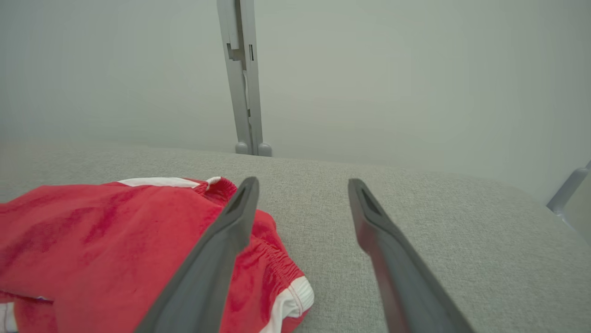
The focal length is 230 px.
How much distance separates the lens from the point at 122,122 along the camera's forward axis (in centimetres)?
68.7

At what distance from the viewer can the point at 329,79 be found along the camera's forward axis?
555 mm

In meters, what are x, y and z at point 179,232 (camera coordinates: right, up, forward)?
(-0.092, -0.053, 0.179)

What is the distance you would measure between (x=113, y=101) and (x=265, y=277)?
2.498 ft

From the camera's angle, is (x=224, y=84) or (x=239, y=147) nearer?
(x=224, y=84)

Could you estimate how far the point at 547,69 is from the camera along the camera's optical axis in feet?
1.567

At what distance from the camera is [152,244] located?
6.55 inches

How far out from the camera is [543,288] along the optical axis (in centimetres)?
19.2

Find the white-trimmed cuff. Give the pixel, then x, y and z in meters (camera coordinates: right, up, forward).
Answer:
[295,296], at (0.000, -0.088, 0.153)

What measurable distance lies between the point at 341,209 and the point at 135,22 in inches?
25.57

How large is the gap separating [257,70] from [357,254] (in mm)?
501

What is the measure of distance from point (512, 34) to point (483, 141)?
25.3cm

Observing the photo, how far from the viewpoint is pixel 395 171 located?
34.9cm

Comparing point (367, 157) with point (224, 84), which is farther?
point (367, 157)

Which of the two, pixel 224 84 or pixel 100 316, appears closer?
pixel 100 316

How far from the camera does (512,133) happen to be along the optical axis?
1.853 feet

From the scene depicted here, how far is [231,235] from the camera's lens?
0.257 feet

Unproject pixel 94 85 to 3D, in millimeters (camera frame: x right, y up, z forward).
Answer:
(-575, 231, 630)
